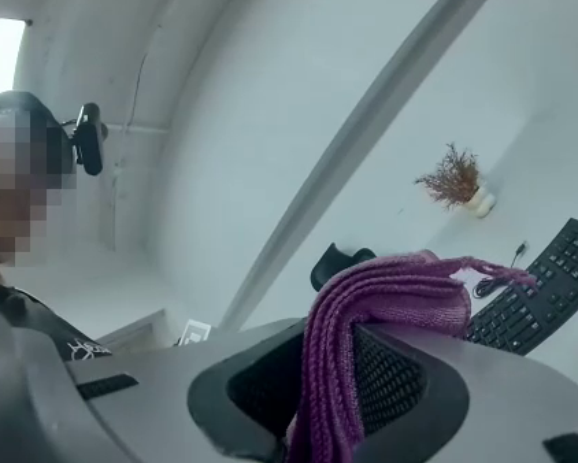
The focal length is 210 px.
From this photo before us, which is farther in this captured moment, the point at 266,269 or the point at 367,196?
the point at 266,269

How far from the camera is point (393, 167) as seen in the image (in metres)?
0.973

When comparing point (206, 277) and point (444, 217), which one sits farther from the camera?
point (206, 277)

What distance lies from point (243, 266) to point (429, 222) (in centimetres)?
129.8

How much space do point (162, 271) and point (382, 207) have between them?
8.879 ft

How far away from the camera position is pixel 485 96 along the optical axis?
61.1 centimetres

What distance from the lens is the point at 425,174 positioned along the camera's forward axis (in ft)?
2.912

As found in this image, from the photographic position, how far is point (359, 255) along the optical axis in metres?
1.084

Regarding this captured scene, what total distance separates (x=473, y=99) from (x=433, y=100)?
21.0cm

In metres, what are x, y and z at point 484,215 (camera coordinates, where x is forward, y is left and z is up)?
(0.511, -0.655, 0.046)

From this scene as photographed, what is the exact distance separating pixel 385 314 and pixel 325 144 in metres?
1.062

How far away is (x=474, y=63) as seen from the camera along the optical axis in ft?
1.933

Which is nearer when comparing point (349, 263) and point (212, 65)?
point (349, 263)

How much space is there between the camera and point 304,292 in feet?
4.916

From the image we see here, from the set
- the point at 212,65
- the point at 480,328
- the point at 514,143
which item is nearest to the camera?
the point at 480,328

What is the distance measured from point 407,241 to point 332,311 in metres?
1.118

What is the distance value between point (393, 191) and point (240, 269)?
1.223 meters

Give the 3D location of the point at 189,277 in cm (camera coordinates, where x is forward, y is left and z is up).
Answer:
(212.2, 104.2, -47.8)

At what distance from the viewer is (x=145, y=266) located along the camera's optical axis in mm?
2595

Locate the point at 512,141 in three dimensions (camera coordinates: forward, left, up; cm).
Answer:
(58.6, -105.9, 43.2)

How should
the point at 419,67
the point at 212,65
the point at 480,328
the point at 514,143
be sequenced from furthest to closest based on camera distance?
the point at 212,65, the point at 419,67, the point at 514,143, the point at 480,328

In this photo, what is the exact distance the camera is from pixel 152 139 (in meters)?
1.833

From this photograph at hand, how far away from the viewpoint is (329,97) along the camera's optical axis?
94.7cm
